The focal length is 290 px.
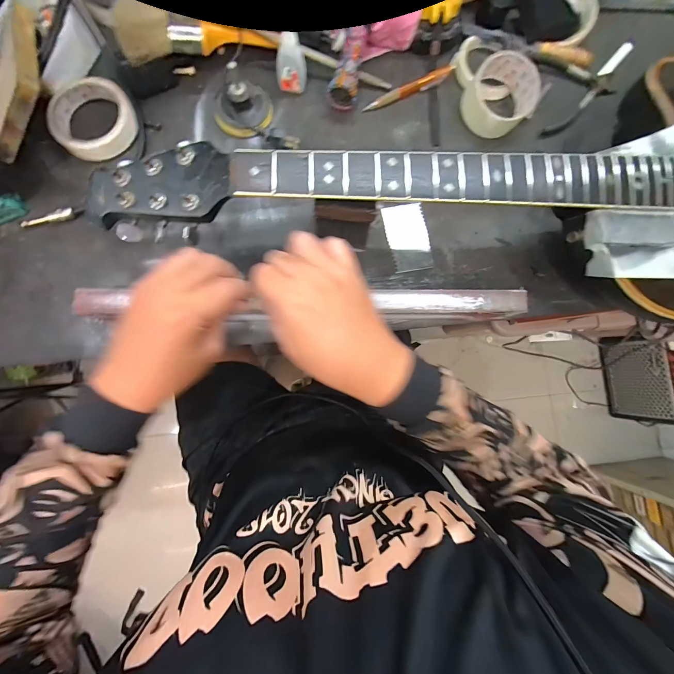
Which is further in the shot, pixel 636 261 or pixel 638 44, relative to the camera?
pixel 638 44

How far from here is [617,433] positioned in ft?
3.790

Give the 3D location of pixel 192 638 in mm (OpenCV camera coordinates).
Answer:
(-90, 188, 183)

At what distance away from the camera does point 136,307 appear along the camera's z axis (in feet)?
0.766

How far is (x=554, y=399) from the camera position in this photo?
1146 mm

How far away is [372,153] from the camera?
0.917 feet

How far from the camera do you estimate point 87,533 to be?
0.874 ft

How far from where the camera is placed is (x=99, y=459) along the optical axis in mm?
243

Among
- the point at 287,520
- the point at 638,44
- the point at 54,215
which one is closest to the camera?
the point at 287,520

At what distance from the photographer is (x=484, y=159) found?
0.285 meters

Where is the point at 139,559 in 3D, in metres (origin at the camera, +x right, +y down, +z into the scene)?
(-0.692, 0.781, 1.030)

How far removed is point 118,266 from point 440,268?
403 millimetres

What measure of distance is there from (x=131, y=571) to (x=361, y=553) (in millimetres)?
1241

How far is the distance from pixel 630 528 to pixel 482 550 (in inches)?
4.75

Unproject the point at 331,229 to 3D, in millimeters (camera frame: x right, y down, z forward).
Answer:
(-6, -125, 341)

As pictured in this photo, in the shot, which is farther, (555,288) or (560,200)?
(555,288)

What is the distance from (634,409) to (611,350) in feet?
0.734

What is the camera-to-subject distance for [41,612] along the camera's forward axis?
0.787 ft

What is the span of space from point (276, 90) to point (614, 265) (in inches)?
17.70

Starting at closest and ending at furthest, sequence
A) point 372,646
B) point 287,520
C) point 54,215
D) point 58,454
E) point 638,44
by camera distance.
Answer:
point 372,646 → point 58,454 → point 287,520 → point 54,215 → point 638,44

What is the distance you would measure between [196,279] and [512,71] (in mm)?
486

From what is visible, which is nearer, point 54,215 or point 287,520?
point 287,520

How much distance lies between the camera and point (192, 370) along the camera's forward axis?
266mm
